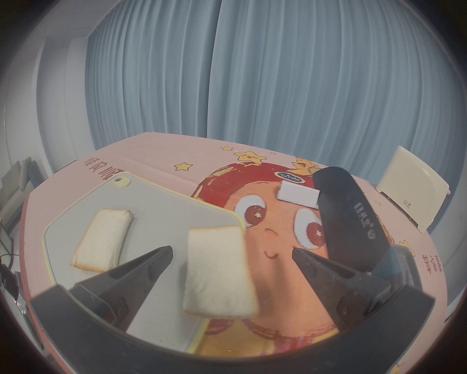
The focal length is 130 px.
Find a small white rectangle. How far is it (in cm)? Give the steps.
Position in the image: (298, 193)
Opposite edges: (296, 204), (301, 185)
Span in the image = √((301 - 296)² + (204 - 185)²) = 20 px
True span ≈ 2.8 cm
Depth = focal length × true span / span in the image = 130 × 2.8 / 20 = 18.2 cm
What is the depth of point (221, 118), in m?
0.845
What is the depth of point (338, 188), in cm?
12.9
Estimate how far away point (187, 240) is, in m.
0.114
